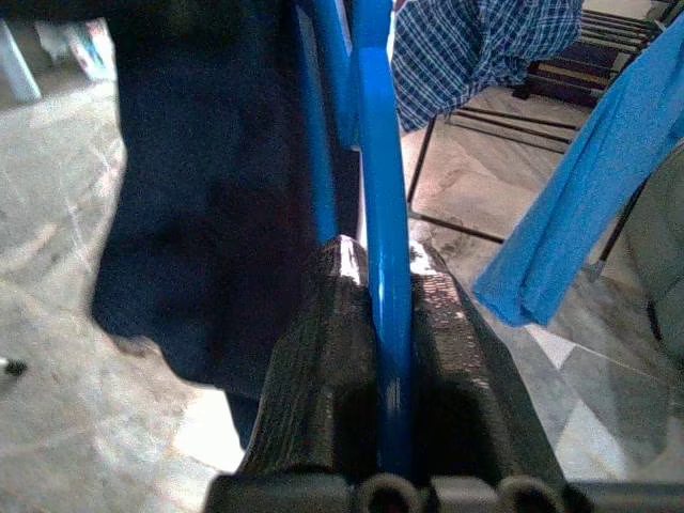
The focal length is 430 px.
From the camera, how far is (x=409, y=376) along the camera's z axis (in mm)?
65

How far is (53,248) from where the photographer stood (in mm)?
1021

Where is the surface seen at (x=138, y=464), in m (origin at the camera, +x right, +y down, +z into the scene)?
(-0.331, 0.351, 0.712)

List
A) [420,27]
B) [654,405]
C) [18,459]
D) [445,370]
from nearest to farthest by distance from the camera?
1. [445,370]
2. [420,27]
3. [18,459]
4. [654,405]

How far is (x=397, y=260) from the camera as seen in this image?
67 millimetres

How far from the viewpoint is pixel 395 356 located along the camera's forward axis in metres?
0.064

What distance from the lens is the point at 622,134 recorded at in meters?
0.544

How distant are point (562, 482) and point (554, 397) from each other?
950 millimetres

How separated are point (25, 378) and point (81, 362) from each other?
3.67 inches

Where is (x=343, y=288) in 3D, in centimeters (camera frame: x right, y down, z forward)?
(0.0, 0.6, 7.0)

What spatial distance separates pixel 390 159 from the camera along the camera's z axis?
71 mm

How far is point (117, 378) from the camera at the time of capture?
0.812 m

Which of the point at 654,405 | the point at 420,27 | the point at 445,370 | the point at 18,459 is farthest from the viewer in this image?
the point at 654,405

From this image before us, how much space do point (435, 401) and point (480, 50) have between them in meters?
0.610

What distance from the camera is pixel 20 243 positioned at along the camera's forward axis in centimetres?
102.5

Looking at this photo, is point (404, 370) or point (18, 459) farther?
point (18, 459)

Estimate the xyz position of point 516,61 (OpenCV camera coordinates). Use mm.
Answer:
(251, -269, 617)

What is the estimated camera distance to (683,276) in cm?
92.1

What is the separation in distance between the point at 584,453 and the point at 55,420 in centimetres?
94.8

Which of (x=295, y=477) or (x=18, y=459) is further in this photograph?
(x=18, y=459)

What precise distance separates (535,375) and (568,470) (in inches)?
7.32

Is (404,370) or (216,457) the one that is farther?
(216,457)

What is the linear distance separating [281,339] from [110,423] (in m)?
0.842
